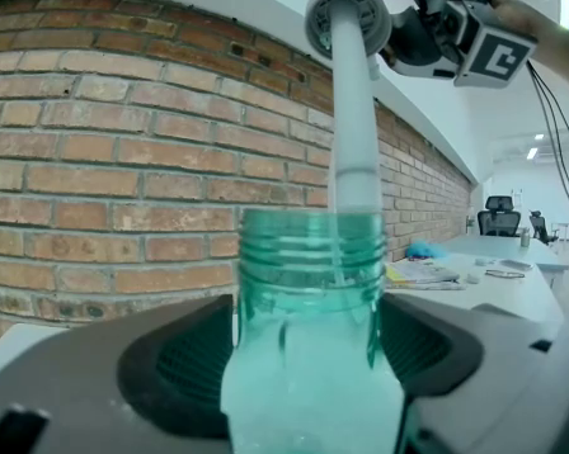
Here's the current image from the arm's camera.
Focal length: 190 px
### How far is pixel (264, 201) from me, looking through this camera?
443 millimeters.

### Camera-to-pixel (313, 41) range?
114 millimeters.

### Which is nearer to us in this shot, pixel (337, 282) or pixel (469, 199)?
Pixel (337, 282).

